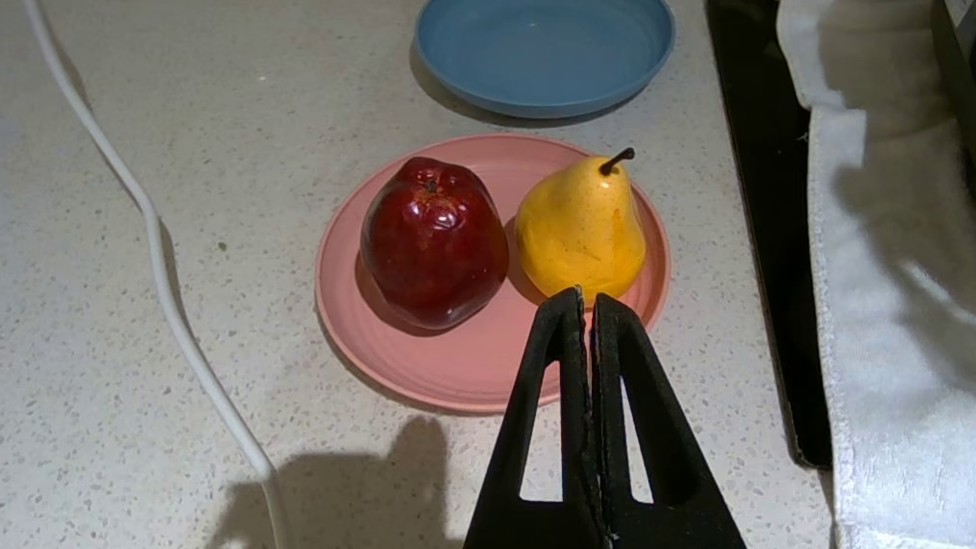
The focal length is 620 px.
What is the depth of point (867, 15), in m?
0.459
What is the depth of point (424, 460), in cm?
28.1
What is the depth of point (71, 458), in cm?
27.9
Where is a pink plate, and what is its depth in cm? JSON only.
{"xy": [451, 368], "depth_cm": 30.1}
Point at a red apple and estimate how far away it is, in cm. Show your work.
Pixel: (433, 245)
Opposite edges: (395, 174), (474, 312)
Size in pixels = √((474 - 395)² + (312 - 174)²) = 159 px
Physical size ≈ 7.2 cm
Distance from the camera = focal length × physical size / size in pixels = 620 × 7.2 / 159 = 28.1 cm
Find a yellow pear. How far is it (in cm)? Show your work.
Pixel: (578, 224)
Opposite edges: (515, 239), (639, 224)
Size in pixels = √((639 - 515)² + (239 - 224)²) = 125 px
Physical size ≈ 5.9 cm
Distance from the camera = focal length × physical size / size in pixels = 620 × 5.9 / 125 = 29.3 cm
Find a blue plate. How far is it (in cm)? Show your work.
Pixel: (544, 53)
Opposite edges: (419, 53), (669, 53)
Size in pixels = 669 - 419 = 250 px
Physical size ≈ 17.3 cm
Distance from the camera = focal length × physical size / size in pixels = 620 × 17.3 / 250 = 42.9 cm
